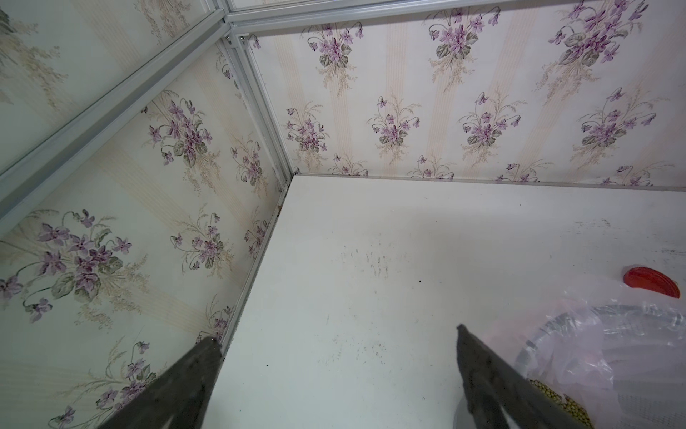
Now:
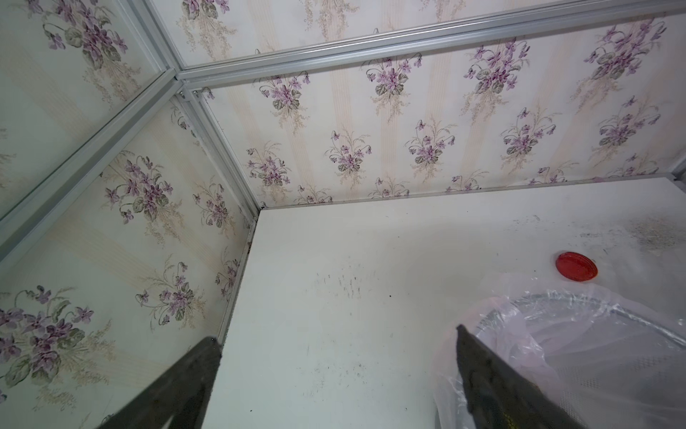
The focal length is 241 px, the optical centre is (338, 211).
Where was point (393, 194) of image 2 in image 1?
[435, 176]
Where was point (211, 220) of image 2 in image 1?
[245, 177]
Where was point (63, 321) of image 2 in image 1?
[104, 247]
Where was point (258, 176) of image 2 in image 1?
[295, 139]
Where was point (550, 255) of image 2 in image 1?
[619, 268]
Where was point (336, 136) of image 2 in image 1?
[382, 103]
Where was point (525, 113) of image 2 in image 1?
[619, 94]
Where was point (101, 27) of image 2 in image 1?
out of view
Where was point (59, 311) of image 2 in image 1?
[101, 237]
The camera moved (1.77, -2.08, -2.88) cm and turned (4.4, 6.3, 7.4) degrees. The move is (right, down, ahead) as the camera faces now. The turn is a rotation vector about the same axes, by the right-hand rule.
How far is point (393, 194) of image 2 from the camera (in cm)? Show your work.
Match in image 1: (435, 176)
Lens distortion: small
Without the rotation = (435, 176) rotated by (-4.4, -6.3, -7.4) degrees = (401, 186)
Disparity in x = 401 - 393 = 8 px, too small to triangulate
Depth by eye ≈ 73.8 cm
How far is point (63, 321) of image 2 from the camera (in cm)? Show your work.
Match in image 1: (104, 247)
Lens distortion: small, but non-square pixels can throw off triangulation
Depth by eye ≈ 30.2 cm
